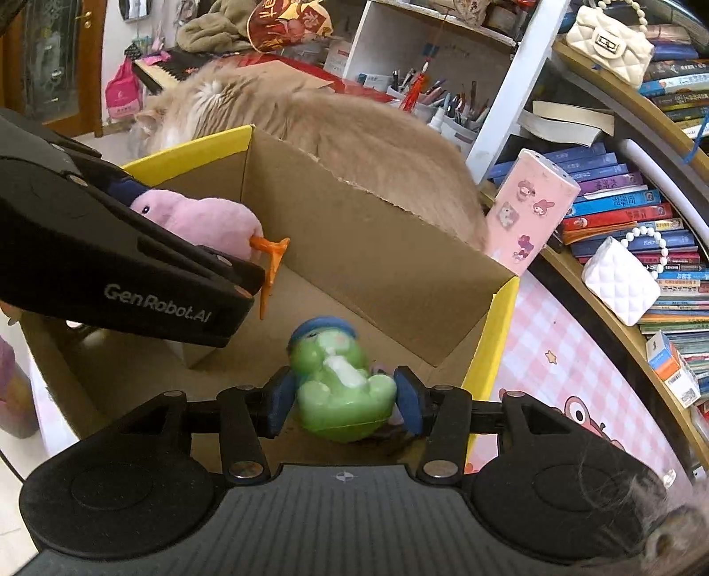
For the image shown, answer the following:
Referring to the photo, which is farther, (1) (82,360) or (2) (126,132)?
(2) (126,132)

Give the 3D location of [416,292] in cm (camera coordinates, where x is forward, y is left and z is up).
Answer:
(24.2, -5.5, 0.2)

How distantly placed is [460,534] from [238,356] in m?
0.221

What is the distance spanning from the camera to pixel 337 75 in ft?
2.302

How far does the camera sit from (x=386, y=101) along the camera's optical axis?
0.584 metres

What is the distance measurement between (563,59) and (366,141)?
360mm

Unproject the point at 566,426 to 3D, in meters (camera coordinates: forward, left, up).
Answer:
(0.065, -0.056, -0.033)

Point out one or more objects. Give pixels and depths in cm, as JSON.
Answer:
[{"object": "box", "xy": [368, 248], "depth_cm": 24.6}, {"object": "chick", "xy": [208, 222], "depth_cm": 13.5}, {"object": "pink checked cloth", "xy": [563, 368], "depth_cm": 32.9}, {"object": "green frog toy", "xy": [341, 390], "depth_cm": 11.6}]

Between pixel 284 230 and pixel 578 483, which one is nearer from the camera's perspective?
pixel 578 483

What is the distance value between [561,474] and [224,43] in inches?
44.78

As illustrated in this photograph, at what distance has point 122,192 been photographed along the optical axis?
5.35 inches

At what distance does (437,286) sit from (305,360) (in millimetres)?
133

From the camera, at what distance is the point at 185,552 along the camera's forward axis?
3.3cm

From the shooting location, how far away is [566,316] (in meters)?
0.405

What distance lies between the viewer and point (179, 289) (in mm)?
78

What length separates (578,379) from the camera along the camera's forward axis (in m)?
0.323

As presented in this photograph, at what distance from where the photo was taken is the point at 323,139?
34.3cm
